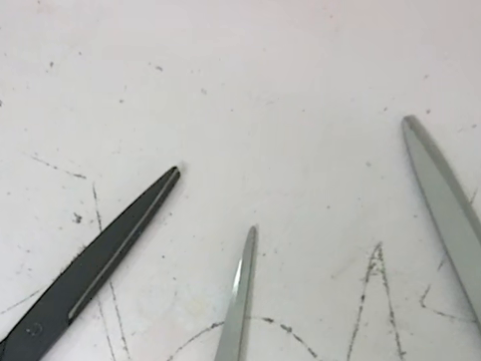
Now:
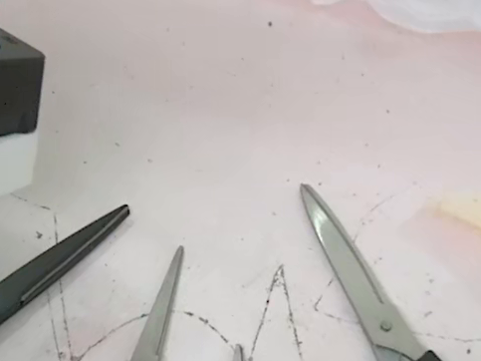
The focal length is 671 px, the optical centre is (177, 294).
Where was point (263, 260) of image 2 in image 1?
[356, 237]
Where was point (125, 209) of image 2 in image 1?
[177, 172]
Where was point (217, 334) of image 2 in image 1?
[304, 347]
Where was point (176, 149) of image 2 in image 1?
[237, 68]
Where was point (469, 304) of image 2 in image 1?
out of view
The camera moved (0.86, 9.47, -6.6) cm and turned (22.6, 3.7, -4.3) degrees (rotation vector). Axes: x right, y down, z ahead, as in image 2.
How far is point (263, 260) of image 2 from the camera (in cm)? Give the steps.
Same point in image 1: (356, 237)
Lens distortion: small
Corrected for the turn = (356, 237) rotated by (-22.6, -3.7, 4.3) degrees = (311, 520)
Disparity in y = 520 - 260 = 260 px
Pixels from centre = 520 - 294 = 226 px
Depth = (focal length · move down - pixels from centre · move ahead) / disparity = (671 · 9.47 - 226 · (-6.6)) / 260 = (6354.37 - (-1491.6)) / 260 = 7845.97 / 260 = 30.2 cm
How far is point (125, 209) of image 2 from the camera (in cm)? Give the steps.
Same point in image 1: (177, 172)
Lens distortion: small, but non-square pixels can throw off triangulation
Depth ≈ 31.4 cm
